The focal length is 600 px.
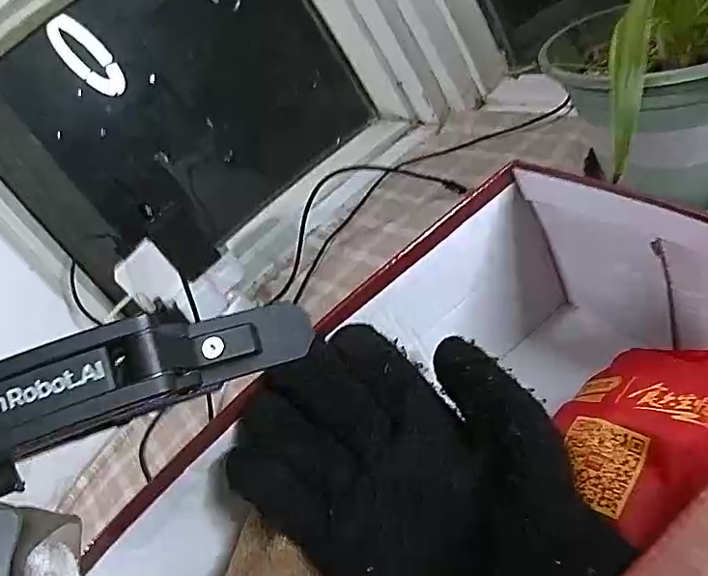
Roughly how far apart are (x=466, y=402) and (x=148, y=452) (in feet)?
1.01

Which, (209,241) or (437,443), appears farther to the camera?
(209,241)

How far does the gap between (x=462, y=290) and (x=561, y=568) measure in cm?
15.6

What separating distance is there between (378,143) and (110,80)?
288mm

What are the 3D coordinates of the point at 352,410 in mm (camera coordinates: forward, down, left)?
(263, 54, 1)

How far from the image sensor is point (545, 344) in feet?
1.07

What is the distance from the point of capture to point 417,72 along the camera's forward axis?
61.9 centimetres

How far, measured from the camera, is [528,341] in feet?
1.10

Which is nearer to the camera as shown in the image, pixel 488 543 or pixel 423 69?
pixel 488 543

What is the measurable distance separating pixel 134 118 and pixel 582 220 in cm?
42.7

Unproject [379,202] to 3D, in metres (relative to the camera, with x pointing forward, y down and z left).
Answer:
(0.575, -0.083, -0.023)

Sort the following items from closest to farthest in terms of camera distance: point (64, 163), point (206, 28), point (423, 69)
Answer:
point (64, 163) < point (206, 28) < point (423, 69)

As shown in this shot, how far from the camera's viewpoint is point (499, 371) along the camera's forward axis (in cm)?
25.5

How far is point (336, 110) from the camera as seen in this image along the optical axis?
655 mm

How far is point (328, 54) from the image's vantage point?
0.63m

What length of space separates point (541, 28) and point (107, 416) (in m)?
0.57

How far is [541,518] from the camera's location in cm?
19.4

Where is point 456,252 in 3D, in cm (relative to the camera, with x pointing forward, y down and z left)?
(29.2, -1.8, -5.0)

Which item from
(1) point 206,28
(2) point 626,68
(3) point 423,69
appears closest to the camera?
(2) point 626,68

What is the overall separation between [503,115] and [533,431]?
1.461 feet

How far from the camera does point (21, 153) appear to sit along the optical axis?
18.62 inches

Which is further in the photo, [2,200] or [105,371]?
[2,200]

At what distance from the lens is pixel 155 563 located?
0.26 metres
